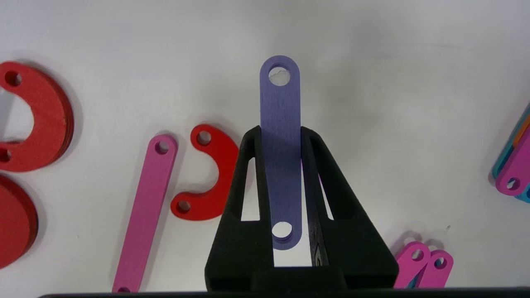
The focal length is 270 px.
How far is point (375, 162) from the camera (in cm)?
19.3
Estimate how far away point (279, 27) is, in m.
0.176
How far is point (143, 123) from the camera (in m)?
0.181
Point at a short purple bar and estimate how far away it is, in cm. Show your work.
Pixel: (280, 141)
Edge pixels: (279, 55), (282, 249)
Span in the image = √((282 - 279)² + (249 - 55)²) = 194 px
True span ≈ 9.3 cm
Depth = focal length · true span / span in the image = 270 · 9.3 / 194 = 12.9 cm
